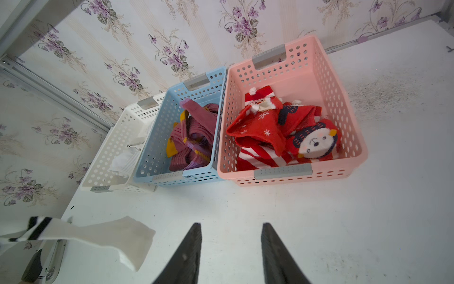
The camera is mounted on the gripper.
TCP correction for the pink basket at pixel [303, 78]: Right by 7.4 inches, up by 1.6 inches.
distance from camera to the pink basket: 15.9 inches.
